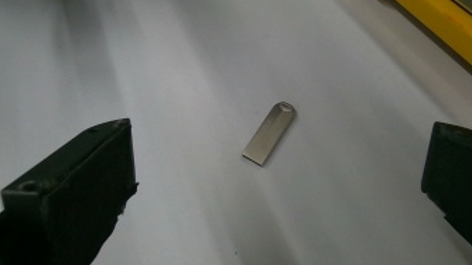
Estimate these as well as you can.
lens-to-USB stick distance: 16.6 cm.
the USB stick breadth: 1.2 cm.
